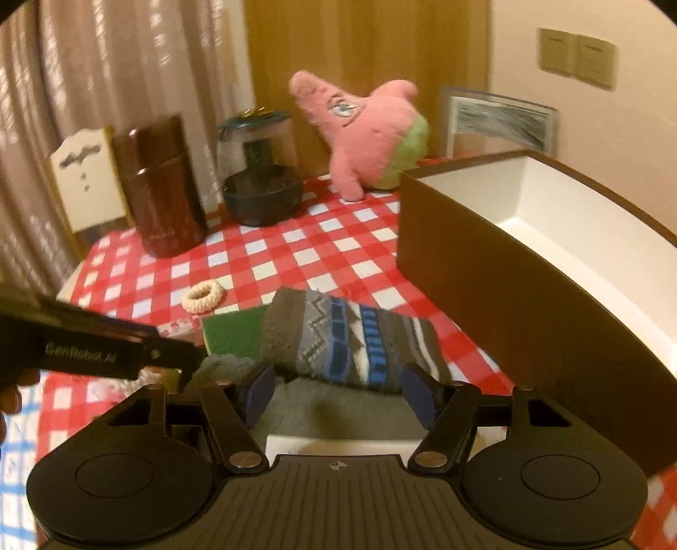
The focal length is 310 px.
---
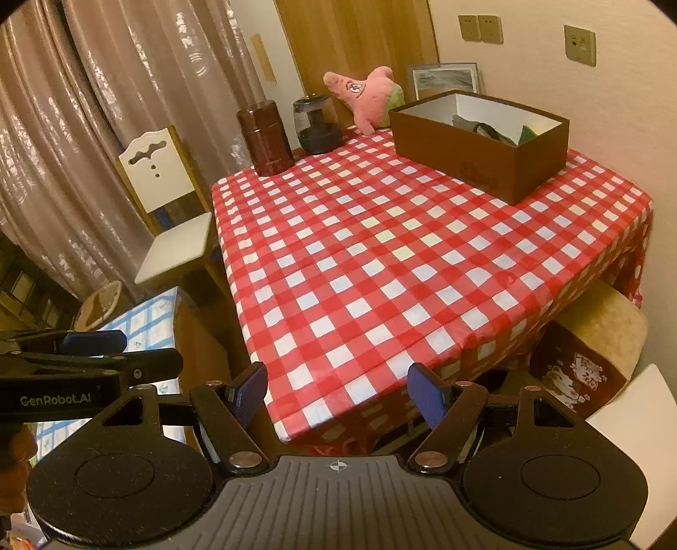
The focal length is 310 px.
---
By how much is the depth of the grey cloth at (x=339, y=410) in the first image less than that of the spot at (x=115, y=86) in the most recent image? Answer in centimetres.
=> 83.6 centimetres
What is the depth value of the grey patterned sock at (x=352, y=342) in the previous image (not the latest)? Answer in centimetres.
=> 21.8 centimetres
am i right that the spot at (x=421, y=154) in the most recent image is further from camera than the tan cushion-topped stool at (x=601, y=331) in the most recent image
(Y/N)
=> Y
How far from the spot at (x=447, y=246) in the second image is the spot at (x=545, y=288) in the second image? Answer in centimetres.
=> 16.5 centimetres
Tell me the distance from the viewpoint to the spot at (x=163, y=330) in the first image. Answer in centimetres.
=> 27.2 centimetres
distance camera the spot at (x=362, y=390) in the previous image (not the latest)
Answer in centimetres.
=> 21.5 centimetres
